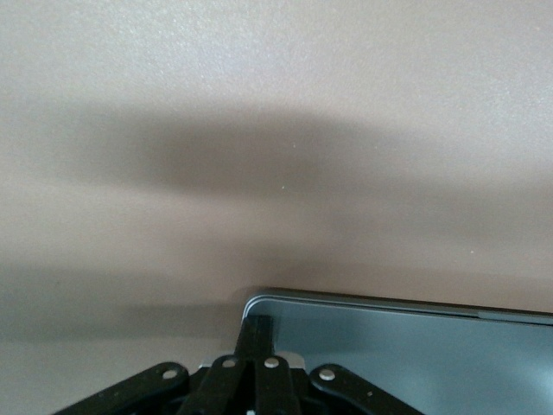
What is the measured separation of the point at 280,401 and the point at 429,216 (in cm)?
11.4

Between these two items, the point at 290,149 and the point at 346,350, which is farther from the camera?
the point at 346,350

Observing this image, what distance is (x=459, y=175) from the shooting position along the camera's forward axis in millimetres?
157

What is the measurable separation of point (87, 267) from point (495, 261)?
0.202 m

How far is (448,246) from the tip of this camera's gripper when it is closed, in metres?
0.106

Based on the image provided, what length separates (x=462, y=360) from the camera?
191 millimetres

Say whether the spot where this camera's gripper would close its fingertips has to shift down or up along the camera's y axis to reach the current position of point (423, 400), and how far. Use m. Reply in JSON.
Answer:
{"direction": "down", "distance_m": 0.051}

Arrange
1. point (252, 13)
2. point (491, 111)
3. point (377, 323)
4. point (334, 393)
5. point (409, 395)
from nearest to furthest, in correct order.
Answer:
point (334, 393) → point (252, 13) → point (491, 111) → point (377, 323) → point (409, 395)

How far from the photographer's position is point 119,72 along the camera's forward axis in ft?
0.399

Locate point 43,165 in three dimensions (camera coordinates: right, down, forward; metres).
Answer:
(-0.091, -0.018, 0.129)

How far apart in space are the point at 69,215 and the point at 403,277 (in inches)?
6.20

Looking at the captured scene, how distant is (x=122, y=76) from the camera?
12.2cm

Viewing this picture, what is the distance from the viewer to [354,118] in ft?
0.460

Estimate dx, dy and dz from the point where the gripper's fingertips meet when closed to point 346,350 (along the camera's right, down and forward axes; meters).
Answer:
(0.046, 0.011, 0.011)

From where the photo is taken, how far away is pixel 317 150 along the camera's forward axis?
143 mm

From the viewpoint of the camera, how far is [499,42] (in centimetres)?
13.8

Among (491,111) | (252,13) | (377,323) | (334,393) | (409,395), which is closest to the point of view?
(334,393)

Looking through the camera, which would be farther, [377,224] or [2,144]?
[377,224]

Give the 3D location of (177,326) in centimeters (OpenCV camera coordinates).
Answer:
(-4.9, 5.6, 16.2)

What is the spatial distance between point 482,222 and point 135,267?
0.169 meters

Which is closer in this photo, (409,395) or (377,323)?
(377,323)

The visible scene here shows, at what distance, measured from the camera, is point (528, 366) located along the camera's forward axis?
0.202 metres

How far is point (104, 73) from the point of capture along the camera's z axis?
4.77 inches

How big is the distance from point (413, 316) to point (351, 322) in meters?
0.034

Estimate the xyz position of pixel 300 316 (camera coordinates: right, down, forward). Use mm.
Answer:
(10, 52, 164)

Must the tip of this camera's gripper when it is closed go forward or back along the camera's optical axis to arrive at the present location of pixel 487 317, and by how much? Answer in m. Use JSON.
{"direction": "forward", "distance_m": 0.020}

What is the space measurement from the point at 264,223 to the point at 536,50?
138 mm
